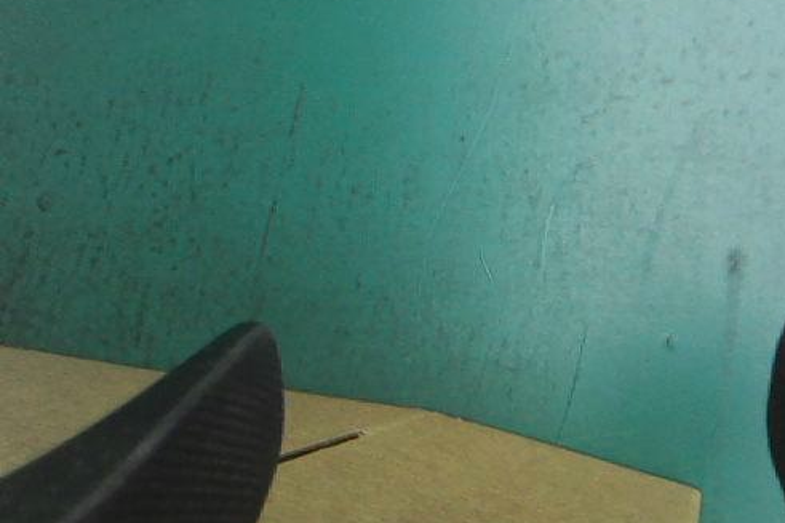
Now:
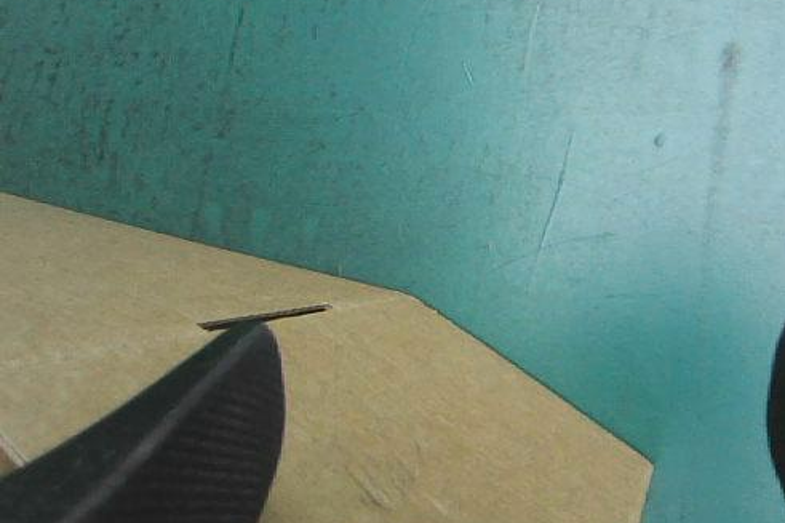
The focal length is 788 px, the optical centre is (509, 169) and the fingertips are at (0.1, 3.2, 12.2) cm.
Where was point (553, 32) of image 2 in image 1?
[567, 232]
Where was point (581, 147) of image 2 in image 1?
[595, 345]
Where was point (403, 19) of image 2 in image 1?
[426, 215]
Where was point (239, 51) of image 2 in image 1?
[270, 241]
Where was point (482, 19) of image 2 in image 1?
[499, 217]
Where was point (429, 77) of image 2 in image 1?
[449, 271]
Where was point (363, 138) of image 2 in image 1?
[387, 327]
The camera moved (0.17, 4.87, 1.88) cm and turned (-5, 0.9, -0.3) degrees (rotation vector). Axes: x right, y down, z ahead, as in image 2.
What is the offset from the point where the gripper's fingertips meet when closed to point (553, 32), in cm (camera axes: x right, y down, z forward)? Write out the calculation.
In image 1: (567, 232)
Lens distortion: small
With the camera's turn undone = (567, 232) rotated by (5, -0.9, 0.3) degrees = (554, 163)
Disparity in y = 163 - 32 = 131 px
Pixels from centre = 163 - 169 = -6 px
Depth = (focal length * move down - pixels from centre * move ahead) / disparity = (788 * 4.87 - (-6) * 1.88) / 131 = (3837.56 - (-11.28)) / 131 = 3848.84 / 131 = 29.4 cm
Right of the camera = (x - centre x) * depth / focal length = (553 - 509) * 29.4 / 788 = 1.6 cm
Down from the camera = (y - centre y) * depth / focal length = (32 - 169) * 29.4 / 788 = -5.1 cm
Offset = (right, down, depth) - fingertips = (1.6, -5.1, 29.4) - (0.1, 3.2, 12.2) = (1.5, -8.3, 17.2) cm
Between the fingers? no
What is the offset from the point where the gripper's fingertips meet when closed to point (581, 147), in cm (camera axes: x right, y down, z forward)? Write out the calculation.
In image 1: (595, 345)
Lens distortion: small
With the camera's turn undone = (595, 345) rotated by (5, -0.9, 0.3) degrees = (581, 274)
Disparity in y = 274 - 147 = 127 px
Pixels from centre = 274 - 169 = 105 px
Depth = (focal length * move down - pixels from centre * move ahead) / disparity = (788 * 4.87 - 105 * 1.88) / 127 = (3837.56 - 197.4) / 127 = 3640.16 / 127 = 28.7 cm
Right of the camera = (x - centre x) * depth / focal length = (581 - 509) * 28.7 / 788 = 2.6 cm
Down from the camera = (y - centre y) * depth / focal length = (147 - 169) * 28.7 / 788 = -0.8 cm
Offset = (right, down, depth) - fingertips = (2.6, -0.8, 28.7) - (0.1, 3.2, 12.2) = (2.5, -4.0, 16.5) cm
Between the fingers? no
